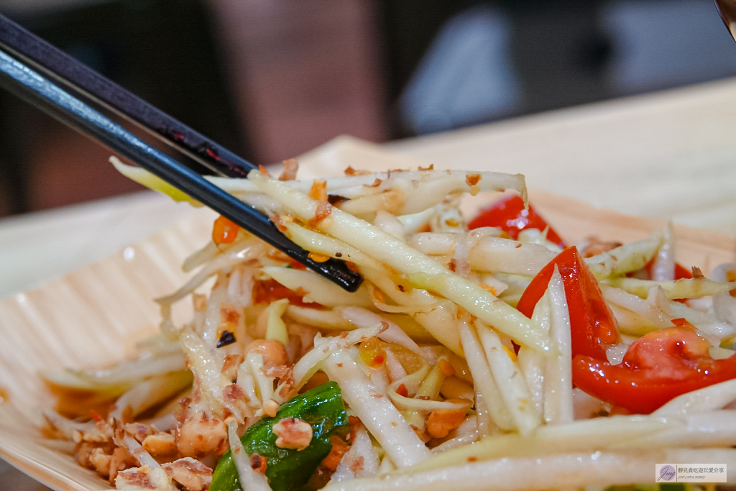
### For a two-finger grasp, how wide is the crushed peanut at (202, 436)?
0.009 metres.

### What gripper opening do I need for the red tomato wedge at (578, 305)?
0.016 metres.

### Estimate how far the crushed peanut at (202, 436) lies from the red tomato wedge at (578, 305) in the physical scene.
0.085 metres.

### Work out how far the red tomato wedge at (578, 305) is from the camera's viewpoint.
0.151 metres.

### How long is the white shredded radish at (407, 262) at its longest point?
0.072 metres.

